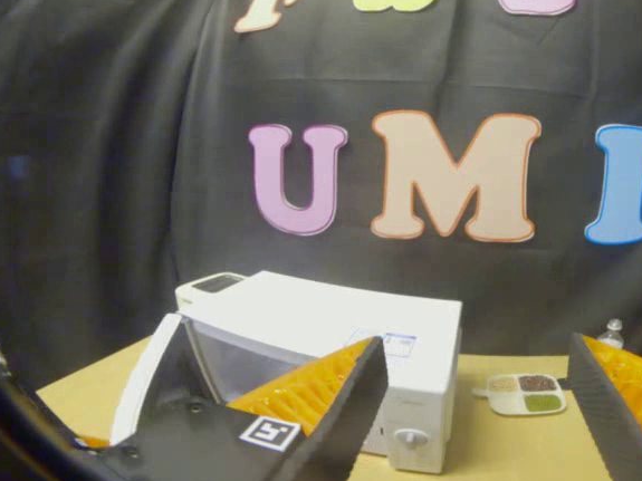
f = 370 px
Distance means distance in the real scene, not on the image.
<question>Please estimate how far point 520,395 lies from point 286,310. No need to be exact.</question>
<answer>47 cm</answer>
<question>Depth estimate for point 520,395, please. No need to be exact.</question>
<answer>57 cm</answer>
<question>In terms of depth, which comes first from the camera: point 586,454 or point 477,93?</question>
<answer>Point 586,454</answer>
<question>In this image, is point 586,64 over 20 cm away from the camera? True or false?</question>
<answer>True</answer>
